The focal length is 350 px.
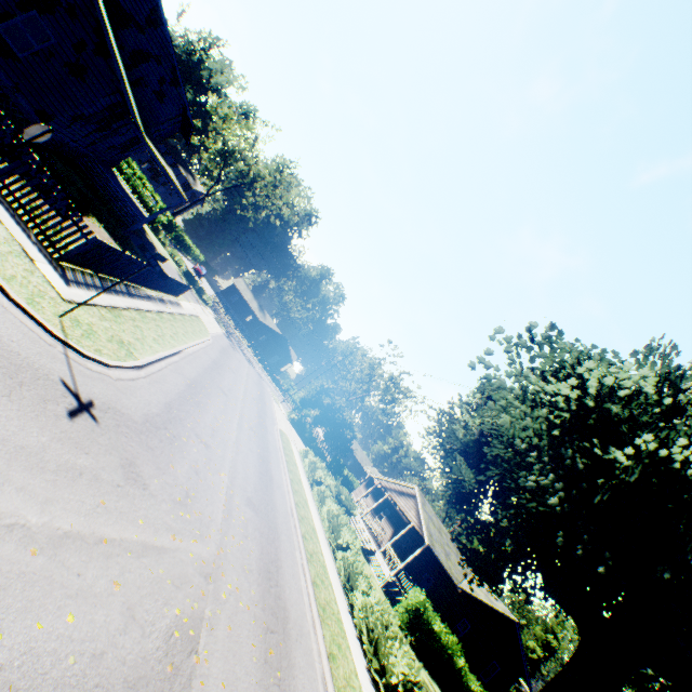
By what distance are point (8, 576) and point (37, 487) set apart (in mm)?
1245

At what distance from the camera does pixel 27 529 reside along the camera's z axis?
405cm

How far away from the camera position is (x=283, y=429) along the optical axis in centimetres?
3120

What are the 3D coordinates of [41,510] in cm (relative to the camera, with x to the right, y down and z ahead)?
(-384, 208, 436)

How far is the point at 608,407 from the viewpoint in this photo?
1034 centimetres

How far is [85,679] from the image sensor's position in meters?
3.61

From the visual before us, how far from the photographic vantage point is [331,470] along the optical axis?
44656 mm

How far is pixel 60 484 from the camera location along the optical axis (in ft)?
16.0

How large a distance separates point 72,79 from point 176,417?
15.5 meters

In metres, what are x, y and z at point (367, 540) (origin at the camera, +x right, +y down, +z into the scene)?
(1.69, 15.58, 27.78)

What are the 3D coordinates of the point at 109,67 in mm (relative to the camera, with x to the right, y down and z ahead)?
(-10200, -12020, 14938)

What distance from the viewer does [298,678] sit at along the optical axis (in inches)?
290

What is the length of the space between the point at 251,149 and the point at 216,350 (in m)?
39.2

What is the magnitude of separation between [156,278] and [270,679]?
1606cm

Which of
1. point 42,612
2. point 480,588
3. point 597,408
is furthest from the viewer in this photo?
point 480,588

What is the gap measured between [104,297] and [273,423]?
1869 centimetres

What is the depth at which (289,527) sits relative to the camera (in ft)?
45.2

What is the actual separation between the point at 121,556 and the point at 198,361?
1369 cm

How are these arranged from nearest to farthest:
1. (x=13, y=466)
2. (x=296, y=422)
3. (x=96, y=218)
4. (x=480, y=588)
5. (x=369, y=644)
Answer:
(x=13, y=466) → (x=369, y=644) → (x=96, y=218) → (x=480, y=588) → (x=296, y=422)

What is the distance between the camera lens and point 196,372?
16016 mm

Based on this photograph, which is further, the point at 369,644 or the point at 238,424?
the point at 238,424

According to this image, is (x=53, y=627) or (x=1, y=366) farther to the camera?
(x=1, y=366)
